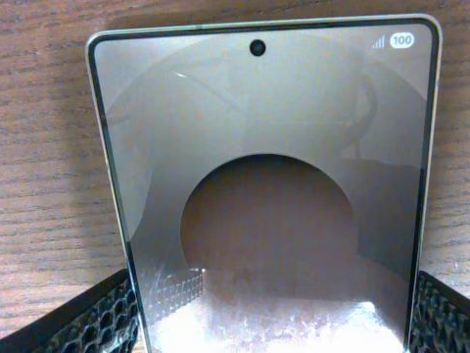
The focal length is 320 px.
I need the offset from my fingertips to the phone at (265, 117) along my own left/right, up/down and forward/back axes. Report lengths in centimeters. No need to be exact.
left 0 cm, up 5 cm and back 0 cm
